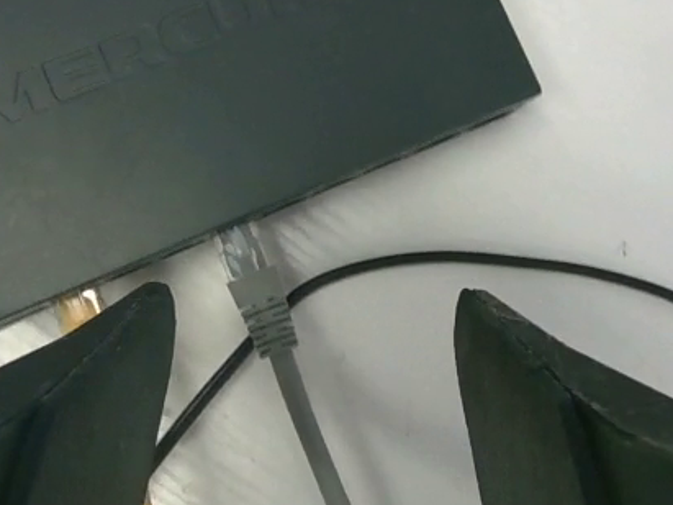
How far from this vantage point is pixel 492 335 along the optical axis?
0.367ft

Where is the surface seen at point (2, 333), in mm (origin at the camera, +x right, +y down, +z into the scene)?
(-98, 24, 209)

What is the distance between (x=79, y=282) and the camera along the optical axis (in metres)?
0.171

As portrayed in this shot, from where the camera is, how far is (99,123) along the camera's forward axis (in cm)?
17.1

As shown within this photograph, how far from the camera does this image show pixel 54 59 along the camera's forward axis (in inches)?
6.73

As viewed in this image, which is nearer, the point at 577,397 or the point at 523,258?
the point at 577,397

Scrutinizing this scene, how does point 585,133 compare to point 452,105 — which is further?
point 585,133

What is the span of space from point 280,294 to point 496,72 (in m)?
0.080

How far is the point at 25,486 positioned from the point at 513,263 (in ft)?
0.525

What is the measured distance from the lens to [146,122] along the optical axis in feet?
0.565

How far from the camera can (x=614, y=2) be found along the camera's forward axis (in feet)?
0.683

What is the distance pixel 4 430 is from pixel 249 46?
124 millimetres

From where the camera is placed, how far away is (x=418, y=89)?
0.180m

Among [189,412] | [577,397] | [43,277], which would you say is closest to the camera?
[577,397]

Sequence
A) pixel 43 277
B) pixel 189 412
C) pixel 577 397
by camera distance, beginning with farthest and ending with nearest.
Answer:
pixel 189 412 > pixel 43 277 > pixel 577 397

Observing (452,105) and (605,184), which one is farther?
(605,184)

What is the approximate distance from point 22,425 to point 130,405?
32 mm

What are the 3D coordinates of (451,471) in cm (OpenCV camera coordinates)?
(3.3, 6.3, 20.9)

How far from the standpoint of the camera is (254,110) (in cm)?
17.5

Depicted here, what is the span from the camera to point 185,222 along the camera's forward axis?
0.172 m

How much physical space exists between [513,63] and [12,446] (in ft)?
0.499

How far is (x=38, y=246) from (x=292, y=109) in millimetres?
70

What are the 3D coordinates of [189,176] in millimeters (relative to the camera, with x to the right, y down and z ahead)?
(-36, -19, 173)
